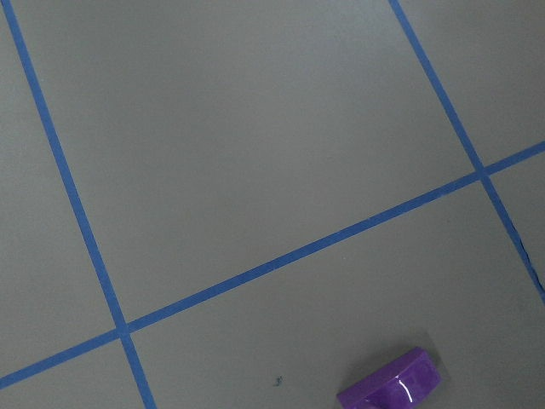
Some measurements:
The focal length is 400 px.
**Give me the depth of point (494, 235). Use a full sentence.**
The camera is separated from point (494, 235) by 41.0 centimeters.

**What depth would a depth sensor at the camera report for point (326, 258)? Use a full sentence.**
The picture puts point (326, 258) at a depth of 40.2 centimeters.

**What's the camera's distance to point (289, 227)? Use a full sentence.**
The distance from the camera to point (289, 227) is 40.5 centimeters.

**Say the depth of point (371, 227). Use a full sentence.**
The distance from the camera to point (371, 227) is 40.8 centimeters.

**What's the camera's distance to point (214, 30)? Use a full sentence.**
Point (214, 30) lies at roughly 43.6 centimeters from the camera.

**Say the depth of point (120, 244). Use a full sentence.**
The range from the camera to point (120, 244) is 39.8 centimeters.

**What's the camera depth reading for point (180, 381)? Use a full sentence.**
Point (180, 381) appears at a camera distance of 38.1 centimeters.

